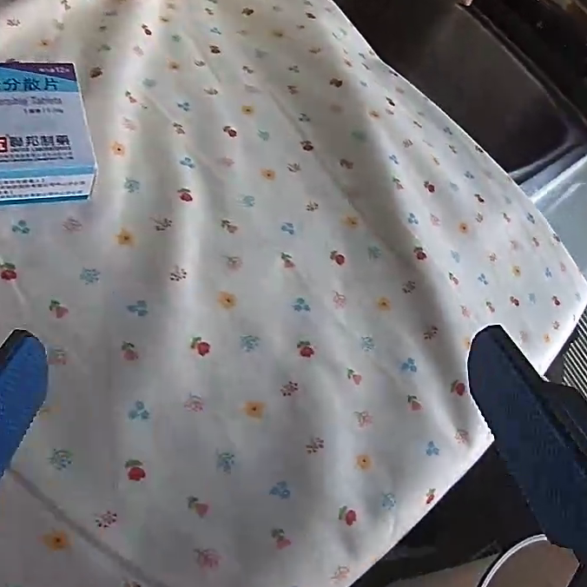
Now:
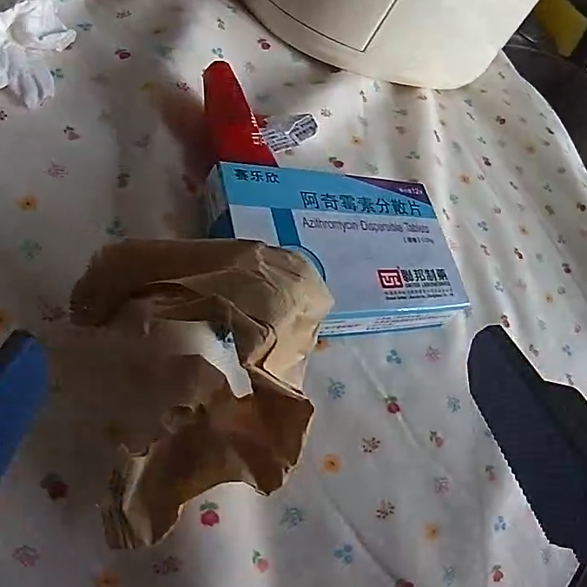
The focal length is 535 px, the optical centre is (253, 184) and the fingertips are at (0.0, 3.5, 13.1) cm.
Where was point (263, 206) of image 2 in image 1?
out of view
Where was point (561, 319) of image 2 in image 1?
[285, 197]
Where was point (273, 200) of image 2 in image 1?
out of view
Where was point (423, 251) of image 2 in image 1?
[45, 120]
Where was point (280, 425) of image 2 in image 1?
out of view
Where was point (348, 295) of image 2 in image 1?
out of view
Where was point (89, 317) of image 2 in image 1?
out of view
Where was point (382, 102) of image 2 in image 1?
[91, 7]
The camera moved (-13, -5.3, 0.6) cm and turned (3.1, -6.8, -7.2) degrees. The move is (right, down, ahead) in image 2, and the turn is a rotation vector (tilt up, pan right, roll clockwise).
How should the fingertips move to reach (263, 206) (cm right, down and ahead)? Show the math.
In image 1: out of view, so can't triangulate
Depth ~ 19.8 cm
Right of the camera = (x - centre x) * depth / focal length = (263 - 253) * 19.8 / 535 = 0.4 cm
Down from the camera = (y - centre y) * depth / focal length = (206 - 184) * 19.8 / 535 = 0.8 cm
Offset = (right, down, depth) - fingertips = (0.4, 0.8, 19.8) - (0.0, 3.5, 13.1) = (0.4, -2.7, 6.7) cm
Between the fingers? no
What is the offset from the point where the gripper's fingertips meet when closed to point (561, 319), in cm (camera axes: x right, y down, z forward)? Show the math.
In image 1: (285, 197)
Lens distortion: too large to triangulate
Depth ~ 26.4 cm
Right of the camera ~ 17.7 cm
Down from the camera ~ 7.8 cm
Offset = (right, down, depth) - fingertips = (17.7, 7.8, 26.4) - (0.0, 3.5, 13.1) = (17.7, 4.3, 13.3) cm
Between the fingers? no
